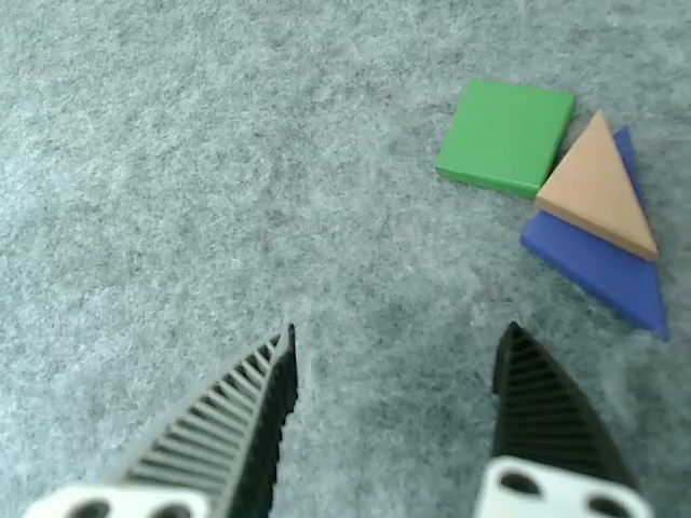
Tell which is farther away: point column 35, row 409 or point column 40, row 90.
A) point column 35, row 409
B) point column 40, row 90
B
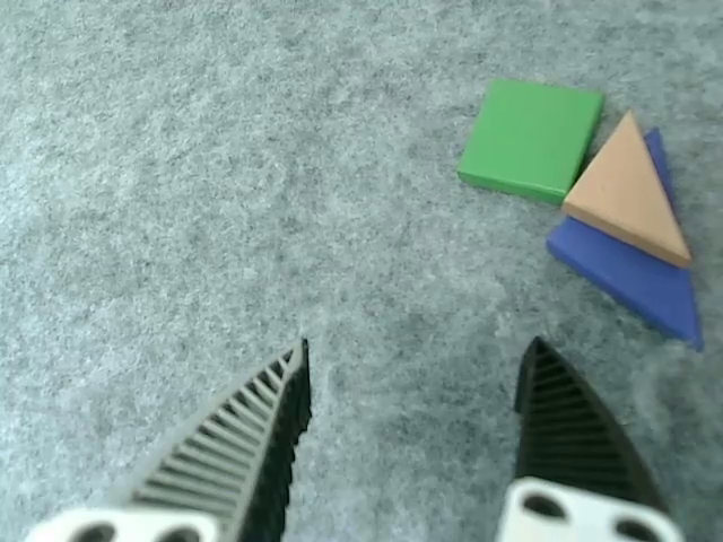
Tell which is farther away: point column 501, row 150 or point column 150, row 340.
A) point column 150, row 340
B) point column 501, row 150
A
